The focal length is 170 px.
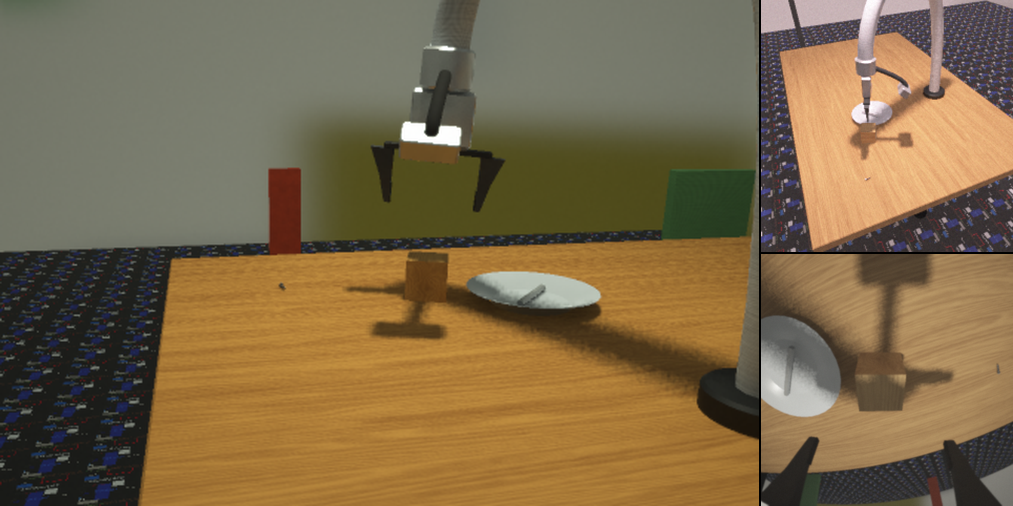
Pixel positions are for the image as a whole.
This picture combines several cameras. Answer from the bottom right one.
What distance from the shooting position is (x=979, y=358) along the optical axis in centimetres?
19.6

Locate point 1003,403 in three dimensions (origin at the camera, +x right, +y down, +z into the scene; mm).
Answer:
(215, 44, 252)

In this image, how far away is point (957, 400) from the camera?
23.8 centimetres

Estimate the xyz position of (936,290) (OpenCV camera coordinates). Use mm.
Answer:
(50, -93, 149)

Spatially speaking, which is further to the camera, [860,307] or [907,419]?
[907,419]

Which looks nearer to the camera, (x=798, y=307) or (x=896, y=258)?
(x=896, y=258)

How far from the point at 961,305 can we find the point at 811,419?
270 millimetres

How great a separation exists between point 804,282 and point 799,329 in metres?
0.052

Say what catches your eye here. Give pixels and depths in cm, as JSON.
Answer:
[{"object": "plate", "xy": [806, 366], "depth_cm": 19.1}, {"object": "cube", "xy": [880, 381], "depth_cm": 15.4}]

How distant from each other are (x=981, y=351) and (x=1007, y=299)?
78 millimetres

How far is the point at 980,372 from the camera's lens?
210 mm

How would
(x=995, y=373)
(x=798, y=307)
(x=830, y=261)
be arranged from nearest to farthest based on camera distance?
1. (x=830, y=261)
2. (x=798, y=307)
3. (x=995, y=373)

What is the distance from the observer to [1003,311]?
0.158m

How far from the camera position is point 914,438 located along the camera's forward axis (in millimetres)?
290

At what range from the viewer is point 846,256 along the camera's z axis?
4.95 inches

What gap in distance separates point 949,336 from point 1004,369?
0.115m

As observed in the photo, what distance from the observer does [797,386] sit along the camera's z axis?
8.16 inches

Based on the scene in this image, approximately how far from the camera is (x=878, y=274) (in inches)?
5.45
